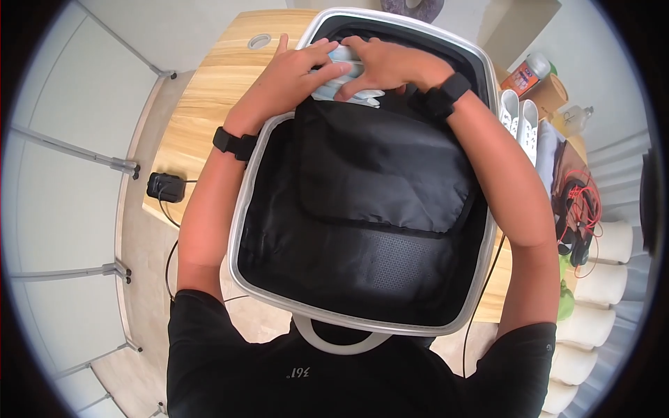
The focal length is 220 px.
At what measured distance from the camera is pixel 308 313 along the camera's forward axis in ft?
0.77

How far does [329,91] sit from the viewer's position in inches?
11.35

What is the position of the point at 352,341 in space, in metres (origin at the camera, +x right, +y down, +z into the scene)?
(0.033, 0.197, 0.257)

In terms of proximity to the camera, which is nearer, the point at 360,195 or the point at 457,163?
the point at 457,163

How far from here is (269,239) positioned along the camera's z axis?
31.9 cm

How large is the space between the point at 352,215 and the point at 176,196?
31.4 centimetres

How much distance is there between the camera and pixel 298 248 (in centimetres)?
31.9

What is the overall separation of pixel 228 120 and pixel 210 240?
16.3 cm

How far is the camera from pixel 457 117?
18.4cm

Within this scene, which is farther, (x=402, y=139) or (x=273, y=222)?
(x=273, y=222)

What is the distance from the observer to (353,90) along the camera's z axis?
26.0 cm

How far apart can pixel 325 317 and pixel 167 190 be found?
35.6 cm

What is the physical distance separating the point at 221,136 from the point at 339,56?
0.23 m

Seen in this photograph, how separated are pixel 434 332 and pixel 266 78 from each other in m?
0.39

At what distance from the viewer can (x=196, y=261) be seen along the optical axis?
0.838 feet

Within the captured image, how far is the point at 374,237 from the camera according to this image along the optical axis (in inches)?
12.09

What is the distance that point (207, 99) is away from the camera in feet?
1.18

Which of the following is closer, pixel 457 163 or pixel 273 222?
pixel 457 163

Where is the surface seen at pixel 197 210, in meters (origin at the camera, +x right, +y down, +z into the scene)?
(-0.181, 0.011, 0.253)

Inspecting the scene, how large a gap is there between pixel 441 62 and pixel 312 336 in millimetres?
379

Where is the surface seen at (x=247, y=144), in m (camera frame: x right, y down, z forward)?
(-0.103, -0.073, 0.249)
